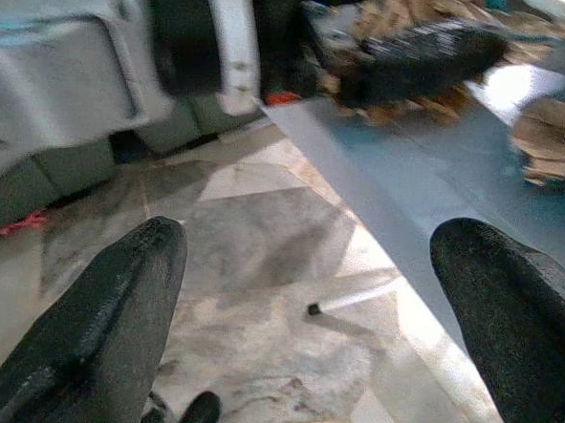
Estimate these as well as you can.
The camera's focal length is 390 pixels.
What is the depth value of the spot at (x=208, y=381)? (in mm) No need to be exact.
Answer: 815
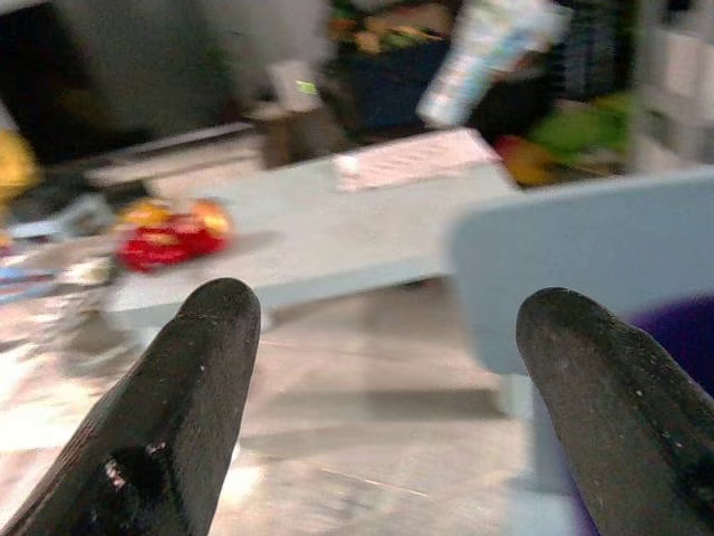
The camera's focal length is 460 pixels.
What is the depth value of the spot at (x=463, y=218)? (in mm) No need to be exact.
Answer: 432
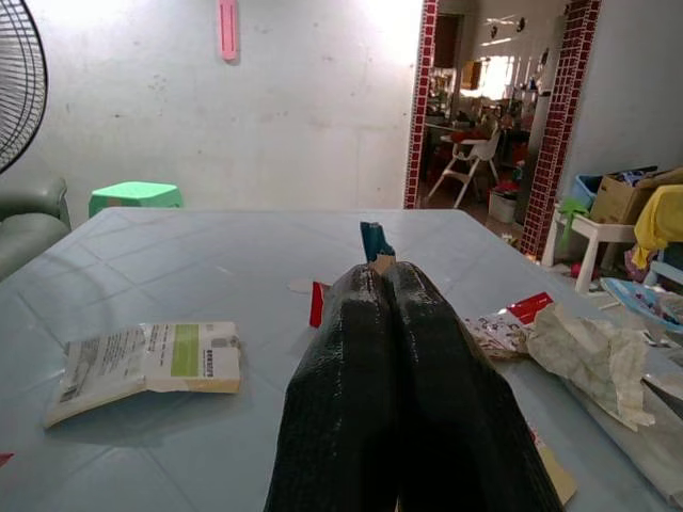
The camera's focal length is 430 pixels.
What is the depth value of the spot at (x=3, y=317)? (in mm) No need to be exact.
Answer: 463
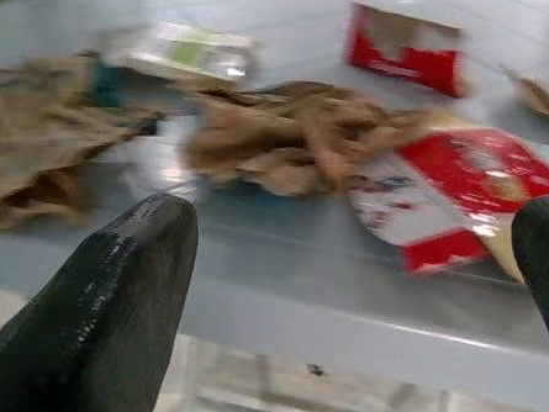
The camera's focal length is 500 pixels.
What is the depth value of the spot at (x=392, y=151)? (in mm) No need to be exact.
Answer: 288
